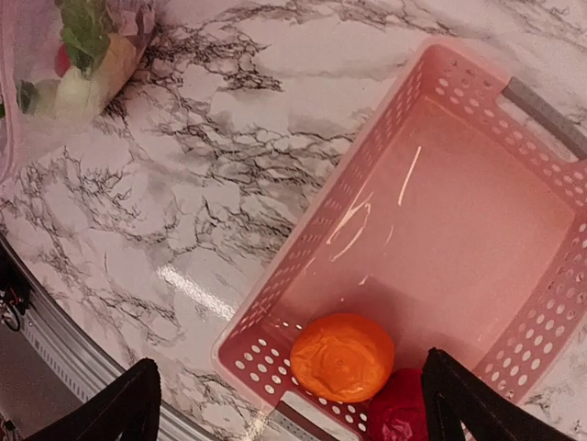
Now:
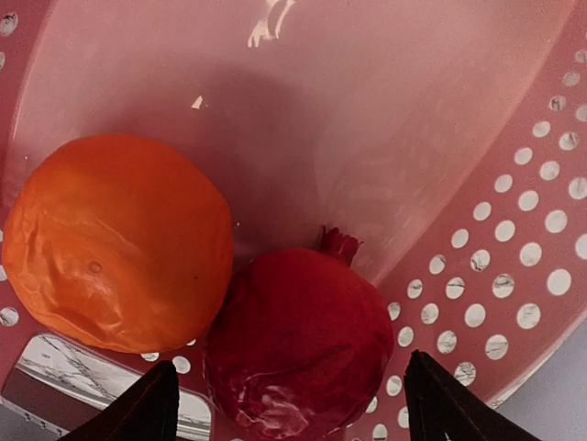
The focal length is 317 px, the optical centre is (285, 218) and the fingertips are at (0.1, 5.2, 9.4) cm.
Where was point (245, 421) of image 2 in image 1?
[383, 432]
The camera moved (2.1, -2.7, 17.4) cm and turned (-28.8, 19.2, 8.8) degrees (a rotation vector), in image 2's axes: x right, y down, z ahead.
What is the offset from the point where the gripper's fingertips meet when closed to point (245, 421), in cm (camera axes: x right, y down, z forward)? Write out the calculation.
Same point in image 1: (383, 432)
Lens distortion: too large to triangulate
Estimated depth ≈ 8.5 cm
Right of the camera ≈ -1.3 cm
Down from the camera ≈ 6.4 cm
Offset = (right, down, depth) - fingertips = (-1.3, 6.4, 8.5) - (0.1, 5.2, 9.4) = (-1.4, 1.2, -0.9) cm
Between the fingers? yes
